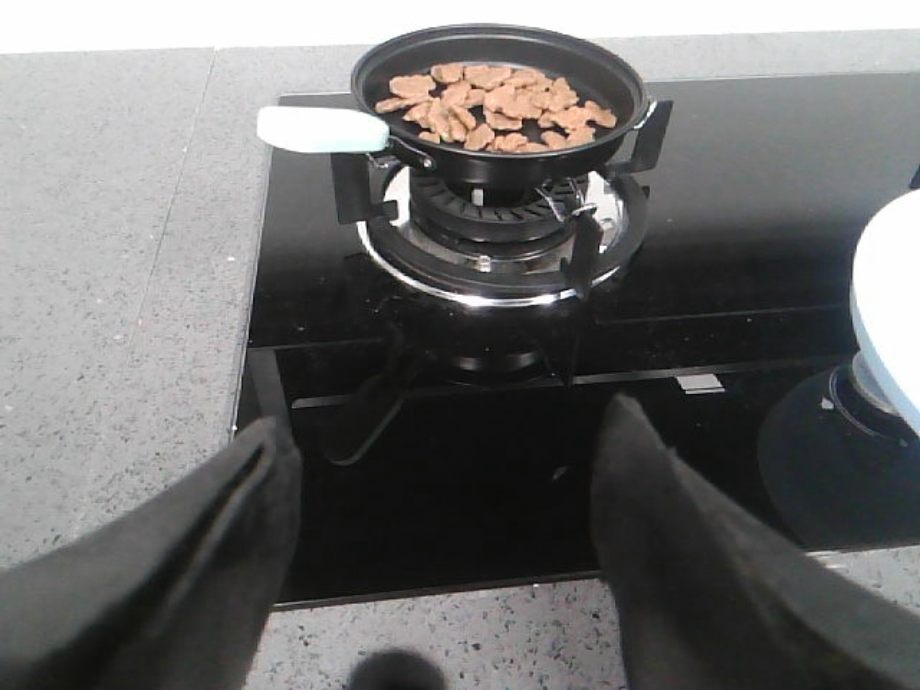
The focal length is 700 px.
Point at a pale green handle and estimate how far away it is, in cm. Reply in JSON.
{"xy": [302, 130], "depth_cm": 29.2}
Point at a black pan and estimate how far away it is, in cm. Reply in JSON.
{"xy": [595, 72], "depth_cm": 43.5}
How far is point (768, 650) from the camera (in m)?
0.07
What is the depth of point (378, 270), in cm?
41.7
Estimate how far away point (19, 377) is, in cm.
35.9
